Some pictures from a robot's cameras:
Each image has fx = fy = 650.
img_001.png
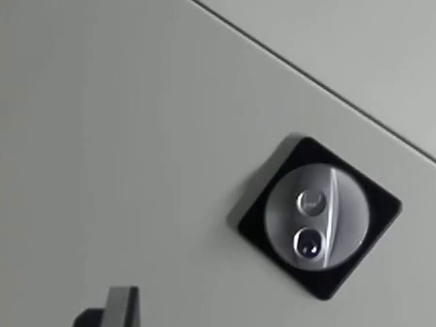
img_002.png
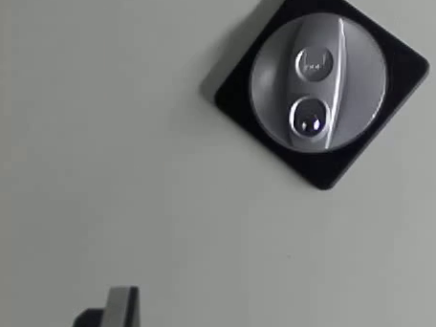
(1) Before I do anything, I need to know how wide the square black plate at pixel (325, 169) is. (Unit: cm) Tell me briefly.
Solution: Something like 10.1 centimetres.
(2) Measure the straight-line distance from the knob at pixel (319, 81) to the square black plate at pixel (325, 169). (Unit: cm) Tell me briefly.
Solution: Best guess: 5.1 centimetres.
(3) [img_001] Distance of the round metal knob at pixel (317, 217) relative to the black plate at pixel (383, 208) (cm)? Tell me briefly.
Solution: 4.7 centimetres or so.
